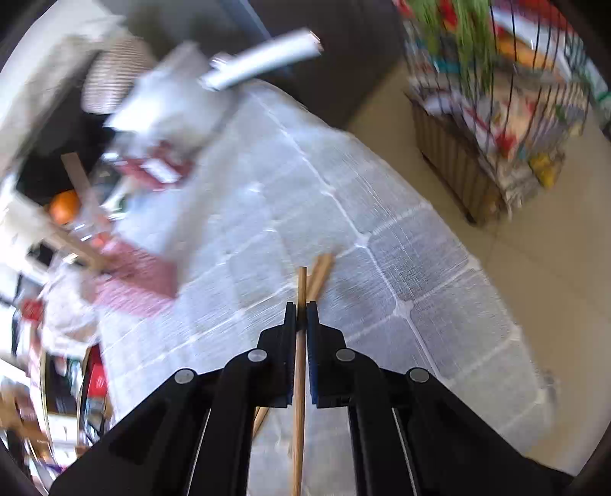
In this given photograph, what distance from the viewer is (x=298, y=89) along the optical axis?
473 millimetres

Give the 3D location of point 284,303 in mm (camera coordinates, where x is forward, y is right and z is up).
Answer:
(217, -16, -48)

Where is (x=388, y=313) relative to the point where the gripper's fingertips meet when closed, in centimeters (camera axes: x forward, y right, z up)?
(4.4, 6.8, -1.2)

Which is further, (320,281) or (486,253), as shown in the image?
(486,253)

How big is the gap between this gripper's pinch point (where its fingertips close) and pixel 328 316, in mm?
71

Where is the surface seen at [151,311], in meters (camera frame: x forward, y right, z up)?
(0.277, -0.211, -0.084)

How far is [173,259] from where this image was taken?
31.6 cm

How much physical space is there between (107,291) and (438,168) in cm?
66.7

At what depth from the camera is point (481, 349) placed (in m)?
0.128

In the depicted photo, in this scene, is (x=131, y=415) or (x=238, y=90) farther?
(x=238, y=90)

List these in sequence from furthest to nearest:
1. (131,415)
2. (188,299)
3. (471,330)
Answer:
(188,299) > (471,330) > (131,415)

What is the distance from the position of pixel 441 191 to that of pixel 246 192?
1.573 ft

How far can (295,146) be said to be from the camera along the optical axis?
0.290 m

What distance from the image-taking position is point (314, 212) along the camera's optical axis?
0.241 meters

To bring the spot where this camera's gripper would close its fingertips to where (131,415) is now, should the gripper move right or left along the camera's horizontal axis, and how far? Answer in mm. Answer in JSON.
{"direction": "left", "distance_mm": 52}

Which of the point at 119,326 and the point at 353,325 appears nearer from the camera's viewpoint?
the point at 353,325

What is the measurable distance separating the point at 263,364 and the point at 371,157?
24.0 cm

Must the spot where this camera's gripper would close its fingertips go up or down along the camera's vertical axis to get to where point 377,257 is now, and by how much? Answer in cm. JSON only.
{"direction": "up", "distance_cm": 3.2}

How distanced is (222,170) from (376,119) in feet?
1.919

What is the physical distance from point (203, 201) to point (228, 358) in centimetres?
23.1

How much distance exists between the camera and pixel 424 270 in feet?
0.568

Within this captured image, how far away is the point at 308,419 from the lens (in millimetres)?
164

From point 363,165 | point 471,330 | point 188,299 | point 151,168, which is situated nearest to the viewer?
point 471,330

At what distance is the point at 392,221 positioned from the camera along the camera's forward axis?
200 millimetres

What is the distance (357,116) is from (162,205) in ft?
2.193

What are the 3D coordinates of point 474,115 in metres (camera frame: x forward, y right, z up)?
(0.226, 0.250, 0.198)

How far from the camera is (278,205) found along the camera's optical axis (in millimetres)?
266
